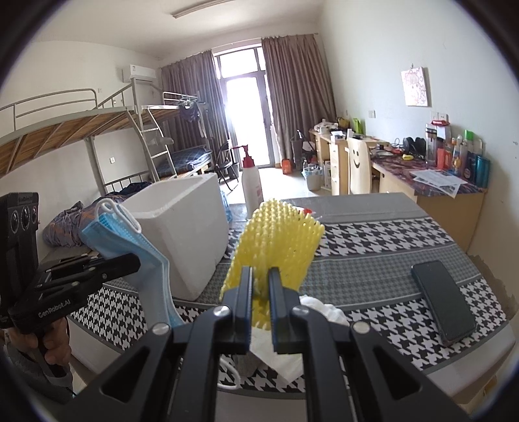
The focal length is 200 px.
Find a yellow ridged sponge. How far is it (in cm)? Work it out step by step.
Location: (282, 238)
Opposite edges: (235, 249), (303, 279)
Span in the image = sqrt((303 - 235)^2 + (279 - 249)^2) = 74 px
Actual span ≈ 5.3 cm
Distance from the camera = focal length * actual span / span in the image = 200 * 5.3 / 74 = 14.3 cm
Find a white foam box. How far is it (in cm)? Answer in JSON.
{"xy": [181, 214], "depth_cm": 26.3}
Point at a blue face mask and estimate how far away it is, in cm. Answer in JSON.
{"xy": [114, 233], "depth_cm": 13.0}
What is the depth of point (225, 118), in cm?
344.3
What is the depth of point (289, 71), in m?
2.886
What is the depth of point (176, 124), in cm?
353.4
